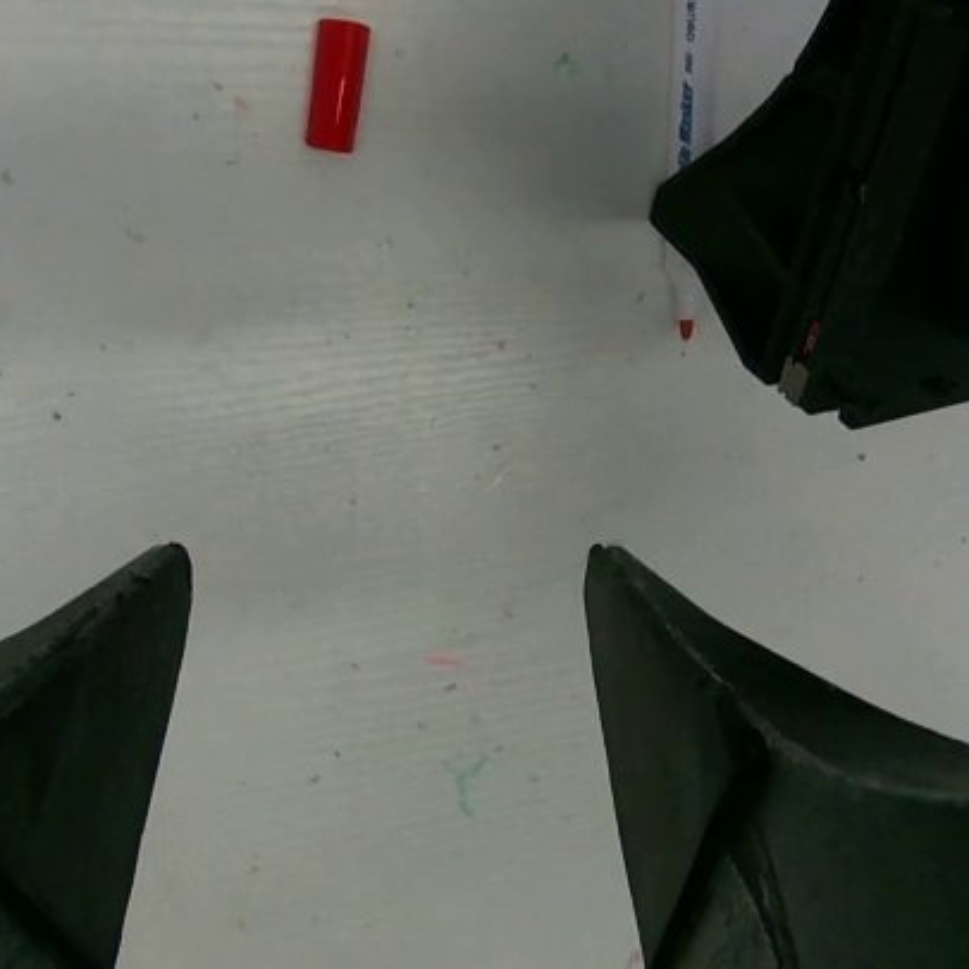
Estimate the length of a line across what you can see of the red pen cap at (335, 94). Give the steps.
Real size ≈ 3.0 cm
Opposite edges: (327, 148), (346, 20)
Size in pixels = √((346 - 327)² + (148 - 20)²) = 129 px
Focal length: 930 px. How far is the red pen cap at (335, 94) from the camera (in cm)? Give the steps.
Depth = focal length · real size / size in pixels = 930 · 3.0 / 129 = 21.6 cm
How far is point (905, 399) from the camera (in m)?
0.183
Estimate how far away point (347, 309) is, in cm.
24.7
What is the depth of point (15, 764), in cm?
8.5
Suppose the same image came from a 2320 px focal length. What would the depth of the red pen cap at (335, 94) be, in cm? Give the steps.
Depth = focal length · real size / size in pixels = 2320 · 3.0 / 129 = 54.0 cm
